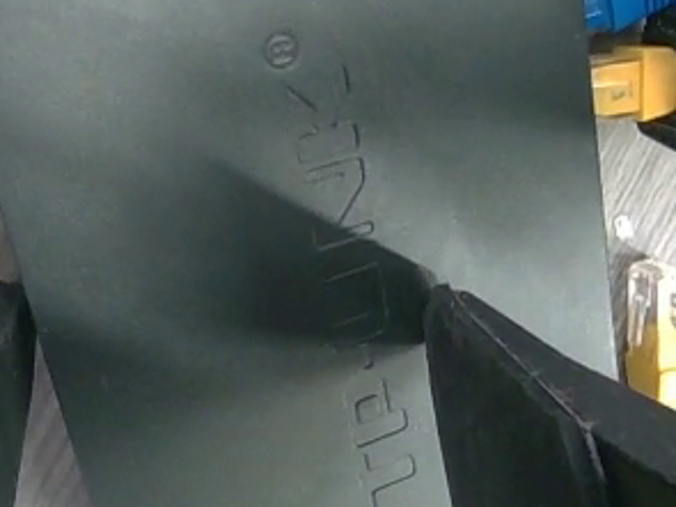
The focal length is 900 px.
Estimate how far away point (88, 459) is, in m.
0.139
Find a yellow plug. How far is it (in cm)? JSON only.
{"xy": [647, 83], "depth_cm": 16.5}
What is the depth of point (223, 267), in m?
0.138
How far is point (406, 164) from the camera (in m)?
0.144
